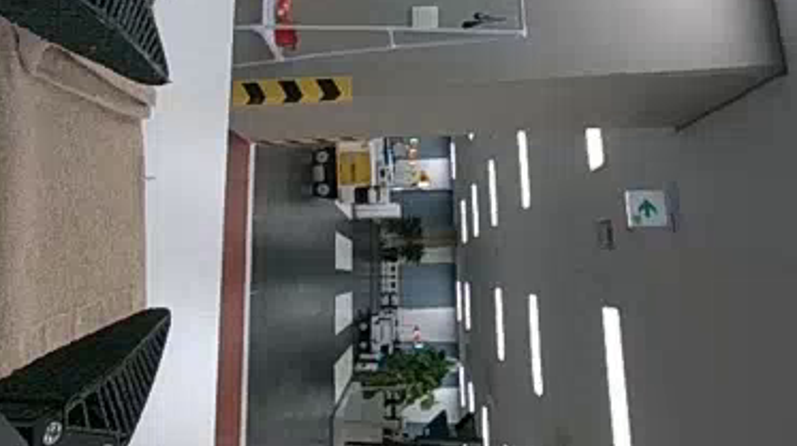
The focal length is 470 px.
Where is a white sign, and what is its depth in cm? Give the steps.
Position in the image: (648, 201)
Opposite edges: (627, 209), (667, 209)
Apparent span = 667 − 627 = 40 px
True span ≈ 24.2 cm
Depth = focal length × true span ÷ apparent span = 470 × 24.2 ÷ 40 = 284.4 cm
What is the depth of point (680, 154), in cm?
277.3
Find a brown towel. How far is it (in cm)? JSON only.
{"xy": [63, 109], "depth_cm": 33.2}
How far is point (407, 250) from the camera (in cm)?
1048.1
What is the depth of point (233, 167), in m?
2.957
